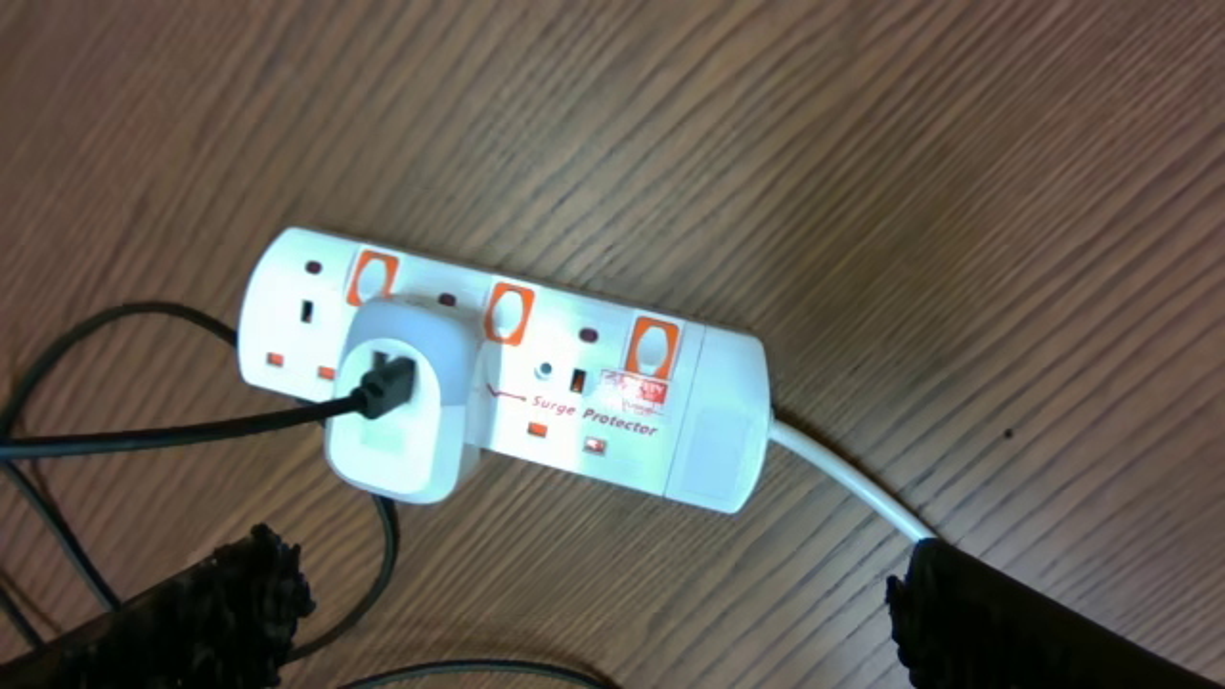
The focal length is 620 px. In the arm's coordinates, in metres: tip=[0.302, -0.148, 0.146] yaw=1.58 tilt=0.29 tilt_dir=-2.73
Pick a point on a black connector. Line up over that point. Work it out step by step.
Black connector: at (389, 379)
Where the gripper would land: (651, 383)
Offset right in the picture ≈ -0.076 m
Offset up in the picture ≈ 0.009 m
Picture right, in the arm's axes = (cos(yaw), sin(yaw)) = (cos(1.58), sin(1.58)) = (-0.009, 1.000)
Picture up, in the arm's axes = (-sin(yaw), cos(yaw)) = (-1.000, -0.009)
Move = offset right × picture right + offset up × picture up = -0.076 × (-0.009, 1.000) + 0.009 × (-1.000, -0.009) = (-0.008, -0.076) m
Target = tip + move = (0.302, -0.148) + (-0.008, -0.076) = (0.294, -0.224) m
Distance to move = √((-0.008)² + (-0.076)²) = 0.076 m
Lined up already (within 0.02 m)? 0.076 ≥ 0.02, so no
